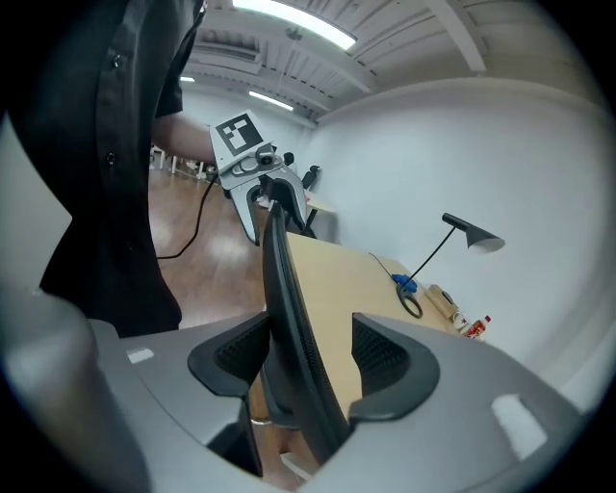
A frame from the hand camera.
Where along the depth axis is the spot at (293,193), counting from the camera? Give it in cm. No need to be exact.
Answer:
23 centimeters
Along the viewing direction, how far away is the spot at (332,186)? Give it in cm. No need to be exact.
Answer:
242 centimeters
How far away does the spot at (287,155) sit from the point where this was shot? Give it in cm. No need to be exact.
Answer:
266 centimeters
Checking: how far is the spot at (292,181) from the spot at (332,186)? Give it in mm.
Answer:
2405 millimeters
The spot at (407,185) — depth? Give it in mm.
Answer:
1195 millimeters
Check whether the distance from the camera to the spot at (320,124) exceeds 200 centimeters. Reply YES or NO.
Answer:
YES
